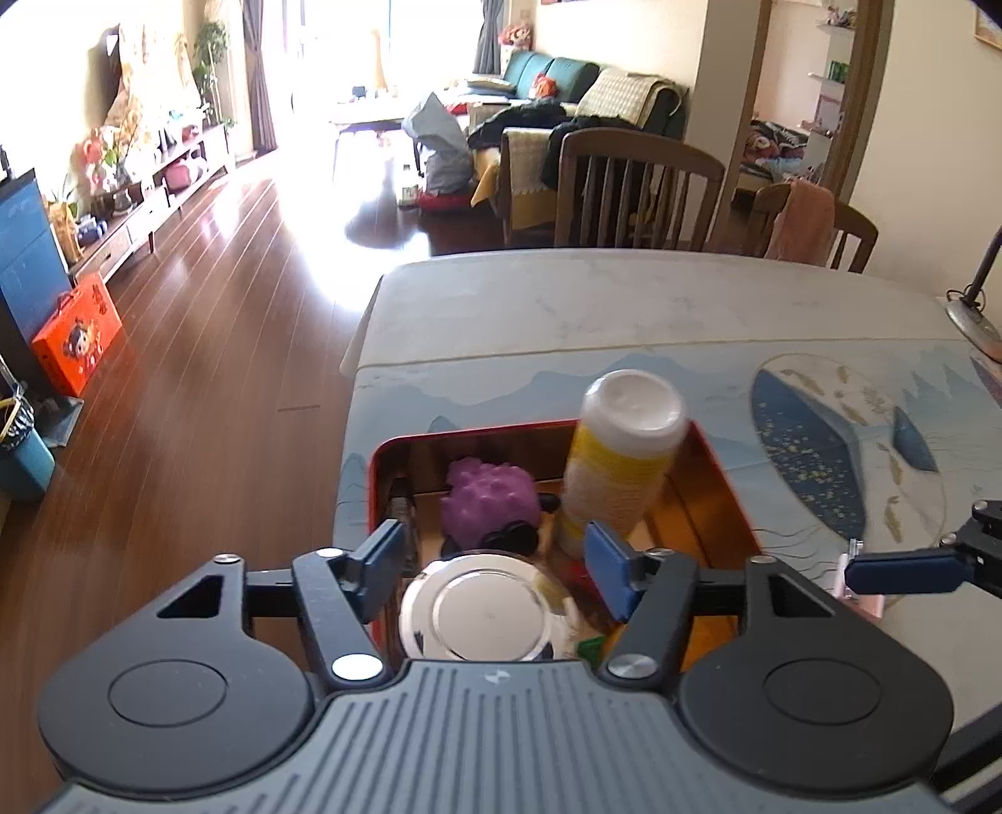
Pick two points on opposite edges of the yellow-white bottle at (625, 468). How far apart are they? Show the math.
Real size: about 4.2 cm
Edge pixels: (570, 454), (661, 478)
Apparent size = sqrt((661 - 570)^2 + (478 - 454)^2) = 94 px
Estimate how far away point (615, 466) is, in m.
0.190
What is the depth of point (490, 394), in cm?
35.5
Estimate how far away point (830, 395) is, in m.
0.381
